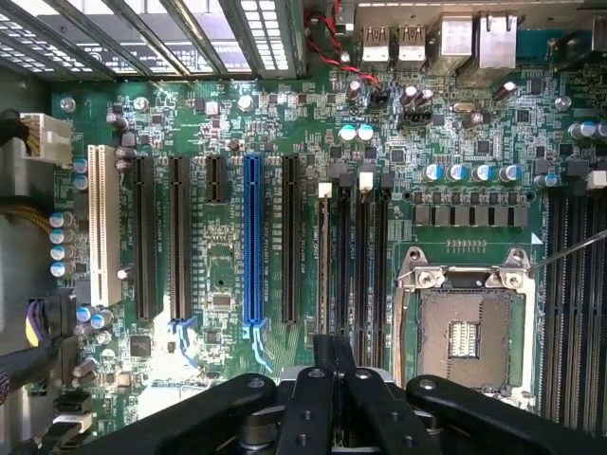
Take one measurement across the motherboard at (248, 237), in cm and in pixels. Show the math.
Physical size ~ 26.7 cm
Endpoints: (67, 248), (547, 221)
Apparent size = sqrt((547 - 67)**2 + (248 - 221)**2) = 481 px
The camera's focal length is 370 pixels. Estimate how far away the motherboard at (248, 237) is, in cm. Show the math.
Distance from the camera = focal length * physical size / apparent size = 370 * 26.7 / 481 = 20.5 cm
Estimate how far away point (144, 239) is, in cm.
20.1
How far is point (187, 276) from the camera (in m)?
0.207
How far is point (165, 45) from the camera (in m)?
0.167
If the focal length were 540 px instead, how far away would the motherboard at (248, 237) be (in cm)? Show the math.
Distance from the camera = focal length * physical size / apparent size = 540 * 26.7 / 481 = 30.0 cm
